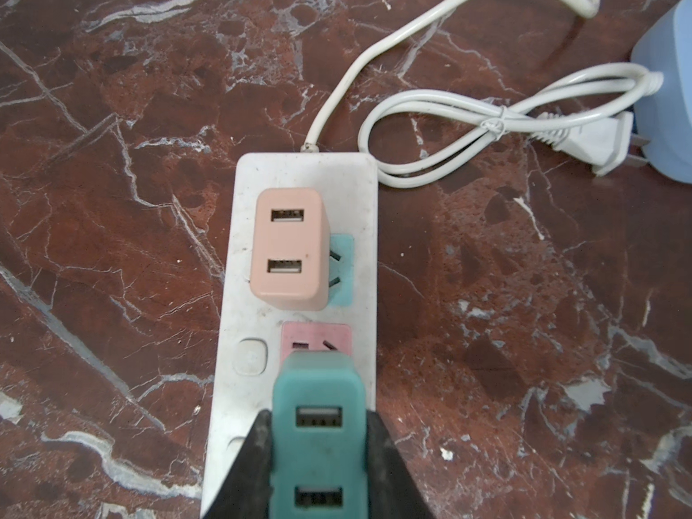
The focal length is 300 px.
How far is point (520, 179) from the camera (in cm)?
18.3
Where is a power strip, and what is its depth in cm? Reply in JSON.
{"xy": [339, 174], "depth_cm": 16.2}
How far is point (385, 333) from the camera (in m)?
0.174
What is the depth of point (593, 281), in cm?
16.8
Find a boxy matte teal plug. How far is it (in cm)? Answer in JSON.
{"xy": [318, 398], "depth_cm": 8.3}
